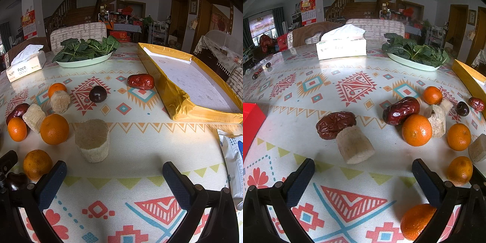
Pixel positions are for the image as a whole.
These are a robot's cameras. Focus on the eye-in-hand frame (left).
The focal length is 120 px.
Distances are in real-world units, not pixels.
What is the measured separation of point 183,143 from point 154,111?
0.06 metres

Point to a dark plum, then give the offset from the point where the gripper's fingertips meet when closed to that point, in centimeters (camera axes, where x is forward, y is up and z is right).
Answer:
[97, 94], offset (2.7, 8.3, -2.6)

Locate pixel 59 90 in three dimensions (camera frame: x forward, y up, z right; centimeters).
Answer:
(15.2, 4.9, -9.2)

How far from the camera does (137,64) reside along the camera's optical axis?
0.28 metres

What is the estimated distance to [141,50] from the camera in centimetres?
26.8

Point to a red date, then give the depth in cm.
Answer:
(141, 81), 17.7 cm

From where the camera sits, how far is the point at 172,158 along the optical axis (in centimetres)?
11.7

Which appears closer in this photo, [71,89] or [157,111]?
[157,111]

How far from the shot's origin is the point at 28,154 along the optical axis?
0.259ft

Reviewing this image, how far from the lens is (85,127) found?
10.2 cm

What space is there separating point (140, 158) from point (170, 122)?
0.07m

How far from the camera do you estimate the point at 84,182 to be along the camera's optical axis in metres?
0.10

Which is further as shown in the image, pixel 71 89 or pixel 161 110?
pixel 71 89

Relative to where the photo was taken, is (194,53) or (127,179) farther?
(194,53)

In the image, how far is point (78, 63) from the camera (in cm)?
23.8

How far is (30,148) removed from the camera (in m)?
0.11

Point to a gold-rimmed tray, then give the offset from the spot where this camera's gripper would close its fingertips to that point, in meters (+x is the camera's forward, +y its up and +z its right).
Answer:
(191, 82), offset (0.113, 0.146, 0.183)

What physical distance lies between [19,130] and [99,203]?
12.8cm

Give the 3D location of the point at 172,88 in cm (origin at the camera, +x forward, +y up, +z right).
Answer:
(14.0, 4.6, 6.9)

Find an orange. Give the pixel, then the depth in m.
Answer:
(54,129), 0.102 m

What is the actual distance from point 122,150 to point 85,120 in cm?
6.4
